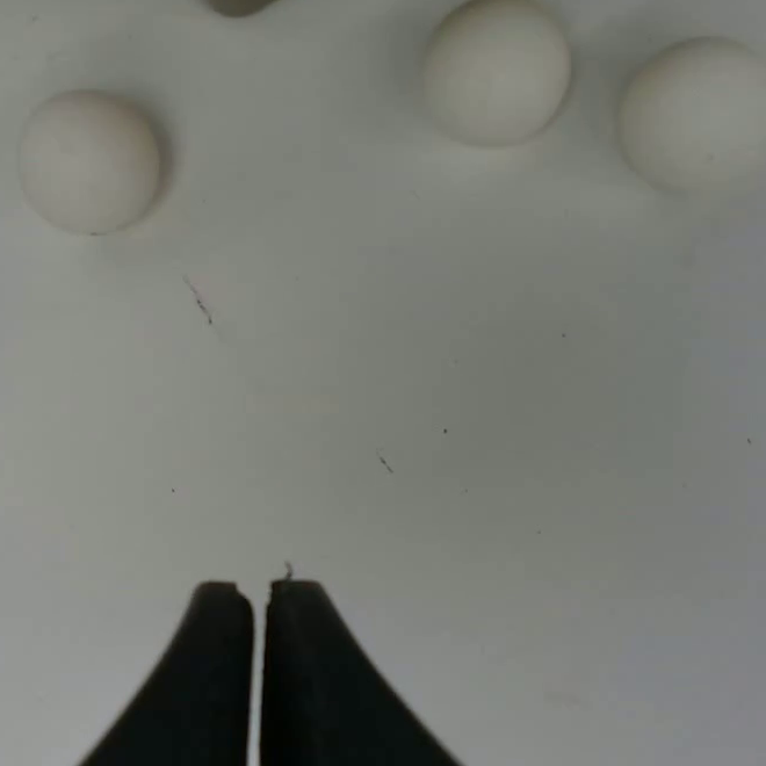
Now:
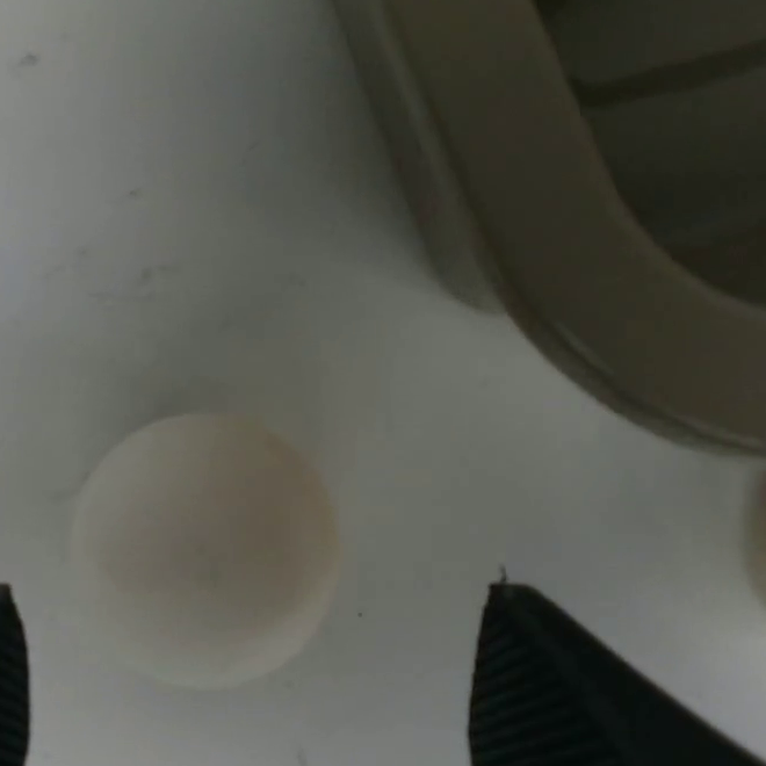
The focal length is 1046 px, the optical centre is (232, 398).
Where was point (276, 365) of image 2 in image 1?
[122, 83]
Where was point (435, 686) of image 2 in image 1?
[248, 225]
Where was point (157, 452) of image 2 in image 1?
[35, 116]
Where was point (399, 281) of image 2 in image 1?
[183, 17]
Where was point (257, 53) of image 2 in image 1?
out of view
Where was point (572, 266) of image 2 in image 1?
out of view
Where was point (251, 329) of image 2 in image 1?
[104, 69]
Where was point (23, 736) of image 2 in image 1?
on the gripper
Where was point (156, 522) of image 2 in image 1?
[34, 141]
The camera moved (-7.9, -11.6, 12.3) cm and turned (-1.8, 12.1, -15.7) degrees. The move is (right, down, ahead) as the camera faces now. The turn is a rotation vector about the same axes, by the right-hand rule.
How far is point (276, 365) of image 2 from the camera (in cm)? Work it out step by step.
In image 1: (122, 83)
Lens distortion: small
Without the rotation = (122, 83) rotated by (1.8, -12.1, 15.7) degrees = (-9, -15)
Disparity in y = -15 - 365 = -380 px
Pixels from centre = -15 - 398 = -413 px
Depth = (focal length × move down - pixels from centre × move ahead) / disparity = (1046 × (-11.6) - (-413) × 12.3) / (-380) = (-12133.6 - (-5079.9)) / (-380) = -7053.7 / (-380) = 18.6 cm
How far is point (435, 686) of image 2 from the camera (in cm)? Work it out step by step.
In image 1: (248, 225)
Lens distortion: small
Without the rotation = (248, 225) rotated by (1.8, -12.1, 15.7) degrees = (79, 169)
Disparity in y = 169 - 686 = -517 px
Pixels from centre = 169 - 398 = -229 px
Depth = (focal length × move down - pixels from centre × move ahead) / disparity = (1046 × (-11.6) - (-229) × 12.3) / (-517) = (-12133.6 - (-2816.7)) / (-517) = -9316.9 / (-517) = 18.0 cm
